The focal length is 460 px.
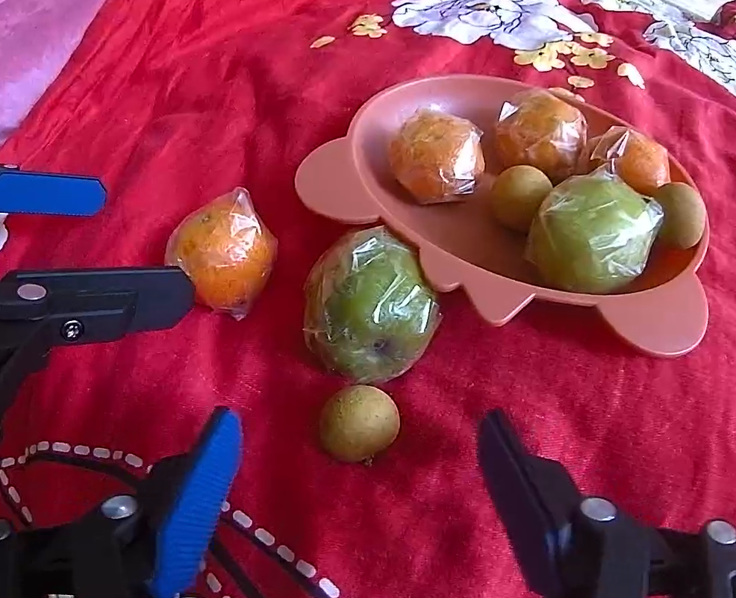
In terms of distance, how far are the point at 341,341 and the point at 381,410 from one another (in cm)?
2.3

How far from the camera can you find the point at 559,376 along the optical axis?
0.132 meters

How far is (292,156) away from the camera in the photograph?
207mm

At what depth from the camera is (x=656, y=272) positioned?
139 millimetres

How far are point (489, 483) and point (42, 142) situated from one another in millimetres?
378

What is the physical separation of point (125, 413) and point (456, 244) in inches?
5.35

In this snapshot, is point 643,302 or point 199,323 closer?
point 643,302

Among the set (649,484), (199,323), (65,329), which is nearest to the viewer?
(65,329)

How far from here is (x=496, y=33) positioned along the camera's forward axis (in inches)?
10.34

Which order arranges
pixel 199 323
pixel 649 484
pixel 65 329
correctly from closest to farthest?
pixel 65 329 < pixel 649 484 < pixel 199 323

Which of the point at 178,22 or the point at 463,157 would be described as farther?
the point at 178,22

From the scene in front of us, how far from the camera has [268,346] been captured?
6.25 inches

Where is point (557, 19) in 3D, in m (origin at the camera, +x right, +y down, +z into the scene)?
(0.143, -0.210, 0.277)

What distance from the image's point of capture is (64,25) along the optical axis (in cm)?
27.5

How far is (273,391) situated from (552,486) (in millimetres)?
97

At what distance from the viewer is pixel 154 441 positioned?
13.6cm

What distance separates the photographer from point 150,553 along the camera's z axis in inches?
2.47

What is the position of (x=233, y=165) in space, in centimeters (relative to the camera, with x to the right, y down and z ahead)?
(-6.7, -6.7, 21.4)

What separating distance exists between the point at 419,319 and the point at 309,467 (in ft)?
0.181

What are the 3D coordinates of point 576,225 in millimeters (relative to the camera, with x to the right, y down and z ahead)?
(66, -24, 134)

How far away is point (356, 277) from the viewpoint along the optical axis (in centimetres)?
13.2

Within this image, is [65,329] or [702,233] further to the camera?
[702,233]

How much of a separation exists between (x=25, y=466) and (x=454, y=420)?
0.528ft
